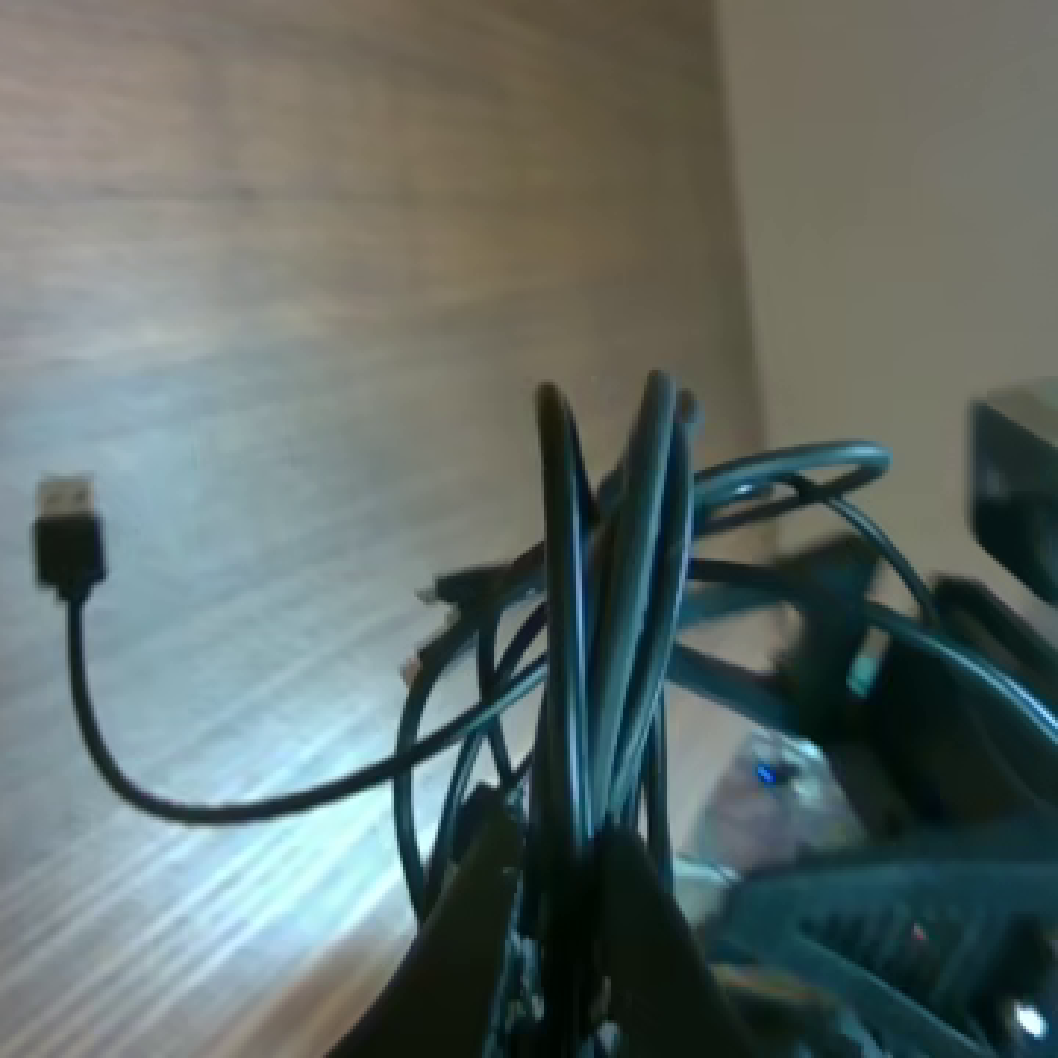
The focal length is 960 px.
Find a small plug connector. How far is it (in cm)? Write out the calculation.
Location: (72, 553)
Edge pixels: (69, 477), (69, 603)
Span in pixels = 603 - 477 = 126 px
True span ~ 3.7 cm
Depth = focal length * true span / span in pixels = 960 * 3.7 / 126 = 28.2 cm
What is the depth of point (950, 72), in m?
0.714
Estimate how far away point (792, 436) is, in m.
0.856
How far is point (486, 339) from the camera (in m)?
0.473
